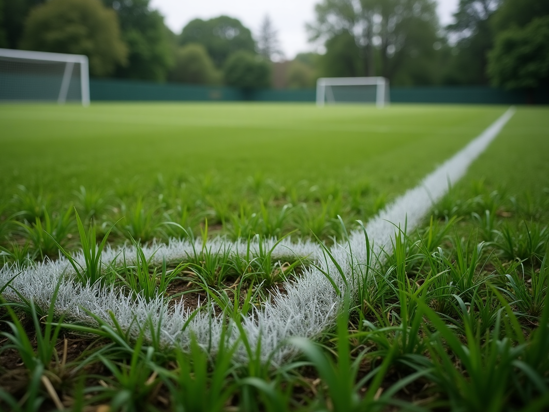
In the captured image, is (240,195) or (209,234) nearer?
(209,234)

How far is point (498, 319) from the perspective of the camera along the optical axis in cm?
89

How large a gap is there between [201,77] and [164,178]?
166ft

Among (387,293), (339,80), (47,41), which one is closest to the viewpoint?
(387,293)

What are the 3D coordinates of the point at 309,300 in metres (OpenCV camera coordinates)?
(0.10, 0.28, 1.18)

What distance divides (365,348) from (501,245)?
998mm

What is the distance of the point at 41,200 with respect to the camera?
235 cm

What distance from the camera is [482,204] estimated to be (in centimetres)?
228

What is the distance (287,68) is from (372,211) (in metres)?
69.7

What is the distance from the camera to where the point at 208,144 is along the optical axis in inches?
238

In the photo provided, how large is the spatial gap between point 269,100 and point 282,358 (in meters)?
49.9

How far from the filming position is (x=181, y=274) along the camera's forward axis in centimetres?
146

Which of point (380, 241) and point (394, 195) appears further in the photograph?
point (394, 195)

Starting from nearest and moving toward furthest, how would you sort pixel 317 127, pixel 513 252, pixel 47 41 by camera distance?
pixel 513 252
pixel 317 127
pixel 47 41

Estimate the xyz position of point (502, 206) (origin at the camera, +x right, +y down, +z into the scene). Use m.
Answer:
(1.41, 0.00, 2.47)

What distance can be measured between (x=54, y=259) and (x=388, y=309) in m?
1.33

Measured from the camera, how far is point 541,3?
1591 centimetres

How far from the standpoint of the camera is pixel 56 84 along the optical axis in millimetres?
21611

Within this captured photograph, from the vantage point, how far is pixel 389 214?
2.17 m

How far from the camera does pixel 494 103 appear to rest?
37065mm

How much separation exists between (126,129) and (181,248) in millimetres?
7436

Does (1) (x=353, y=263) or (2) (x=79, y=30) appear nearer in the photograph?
(1) (x=353, y=263)

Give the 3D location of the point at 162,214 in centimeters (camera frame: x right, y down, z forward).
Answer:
(-59, 4, 203)
